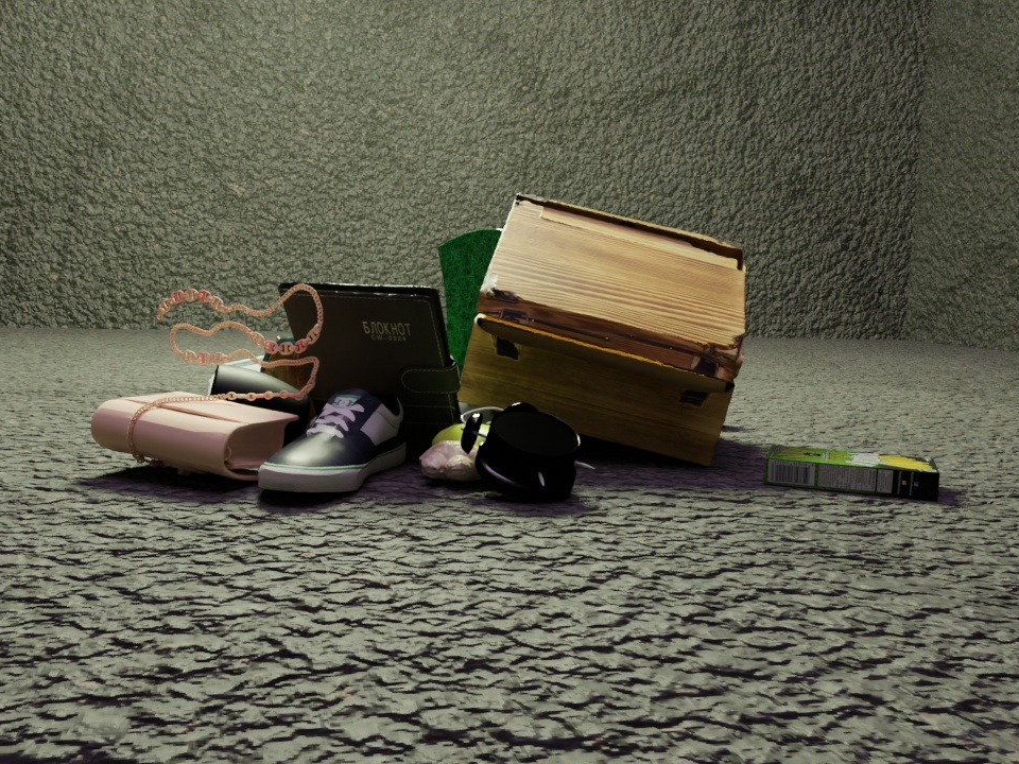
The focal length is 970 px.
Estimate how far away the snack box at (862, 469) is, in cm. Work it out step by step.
Edges: (765, 463), (939, 480)
Real span ~ 16.6 cm
Span in pixels = sqrt((939 - 765)**2 + (480 - 463)**2) = 175 px
Distance = focal length * real span / span in pixels = 970 * 16.6 / 175 = 92.0 cm
